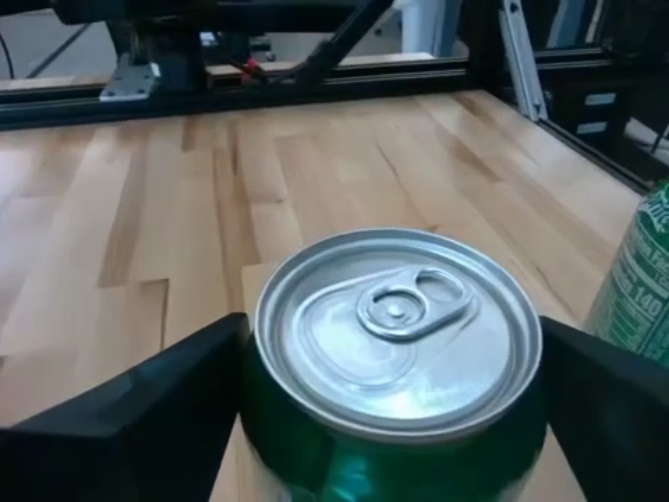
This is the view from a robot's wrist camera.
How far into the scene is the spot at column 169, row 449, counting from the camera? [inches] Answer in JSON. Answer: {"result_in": 2.7}
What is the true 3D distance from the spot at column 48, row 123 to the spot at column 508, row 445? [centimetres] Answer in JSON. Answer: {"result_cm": 53.4}
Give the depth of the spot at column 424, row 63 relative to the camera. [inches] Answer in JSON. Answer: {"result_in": 22.8}
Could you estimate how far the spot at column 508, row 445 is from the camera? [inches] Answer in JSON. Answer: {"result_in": 3.1}
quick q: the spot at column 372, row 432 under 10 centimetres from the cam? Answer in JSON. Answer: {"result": true}
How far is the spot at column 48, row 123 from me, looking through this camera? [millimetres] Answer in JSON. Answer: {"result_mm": 469}
